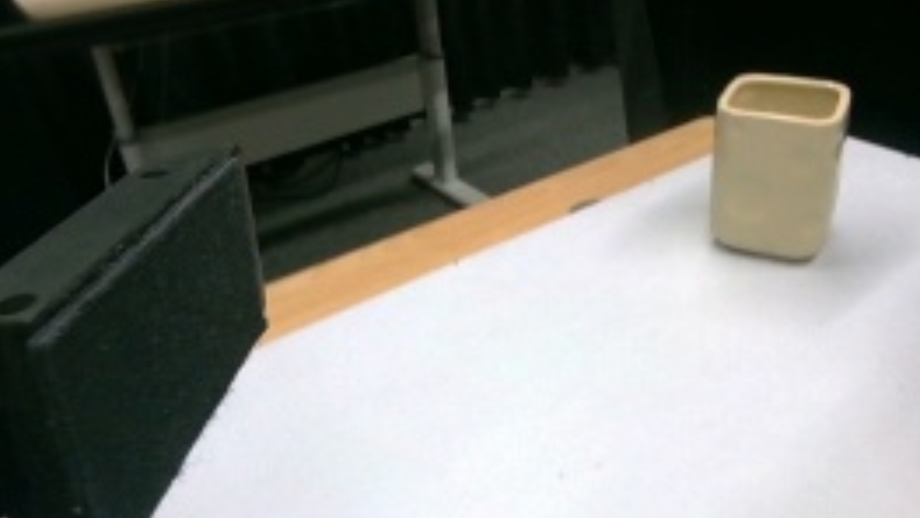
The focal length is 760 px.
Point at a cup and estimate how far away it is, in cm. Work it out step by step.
Pixel: (750, 166)
Endpoints: (763, 252), (788, 78)
Size in pixels = √((788 - 763)² + (252 - 78)²) = 176 px
Real size ≈ 12.5 cm
Depth = focal length · real size / size in pixels = 760 · 12.5 / 176 = 54.0 cm
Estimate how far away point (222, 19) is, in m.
1.085
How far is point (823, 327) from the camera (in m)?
0.463
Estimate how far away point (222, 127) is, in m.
1.647
